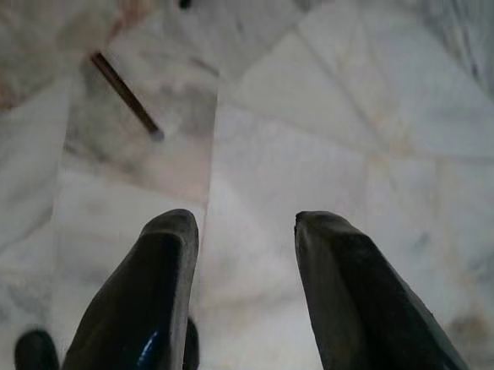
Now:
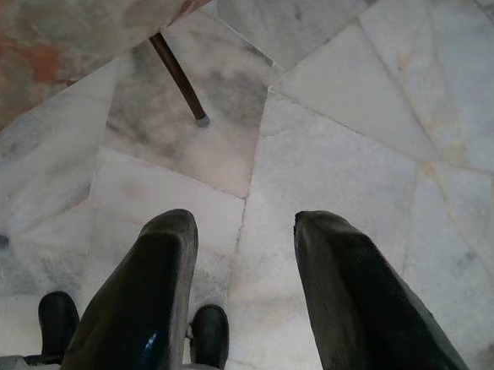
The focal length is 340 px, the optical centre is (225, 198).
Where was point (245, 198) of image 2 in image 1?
[205, 205]
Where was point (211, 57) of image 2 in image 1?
[161, 74]
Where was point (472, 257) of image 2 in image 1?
[426, 238]
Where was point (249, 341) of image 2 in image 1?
[222, 345]
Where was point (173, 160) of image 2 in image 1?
[132, 175]
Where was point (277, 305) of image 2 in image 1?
[246, 306]
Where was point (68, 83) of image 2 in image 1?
[10, 107]
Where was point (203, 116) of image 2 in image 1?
[157, 130]
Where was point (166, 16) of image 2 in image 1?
[100, 37]
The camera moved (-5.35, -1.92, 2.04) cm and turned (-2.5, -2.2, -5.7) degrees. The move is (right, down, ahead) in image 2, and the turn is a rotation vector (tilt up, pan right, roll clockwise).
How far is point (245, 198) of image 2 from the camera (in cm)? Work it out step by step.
Same point in image 1: (205, 205)
Lens distortion: small
Without the rotation = (205, 205) rotated by (2.5, 2.2, 5.7) degrees = (218, 189)
Disparity in x = 218 − 245 = -27 px
Pixels from centre = 218 − 225 = -7 px
Depth = (focal length × move right − pixels from centre × move ahead) ÷ disparity = (340 × (-5.35) − (-7) × 2.04) ÷ (-27) = (-1819 − (-14.28)) ÷ (-27) = -1804.72 ÷ (-27) = 66.8 cm
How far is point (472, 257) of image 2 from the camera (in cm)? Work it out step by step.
Same point in image 1: (426, 238)
Lens distortion: small
Without the rotation = (426, 238) rotated by (2.5, 2.2, 5.7) degrees = (438, 245)
Disparity in x = 438 − 472 = -34 px
Pixels from centre = 438 − 225 = 213 px
Depth = (focal length × move right − pixels from centre × move ahead) ÷ disparity = (340 × (-5.35) − 213 × 2.04) ÷ (-34) = (-1819 − 434.52) ÷ (-34) = -2253.52 ÷ (-34) = 66.3 cm
